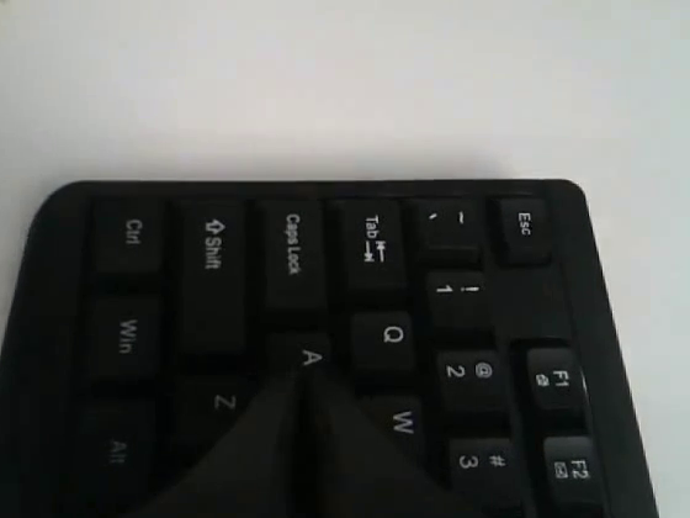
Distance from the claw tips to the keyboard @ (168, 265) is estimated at 2.0in.
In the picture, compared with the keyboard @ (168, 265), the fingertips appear lower.
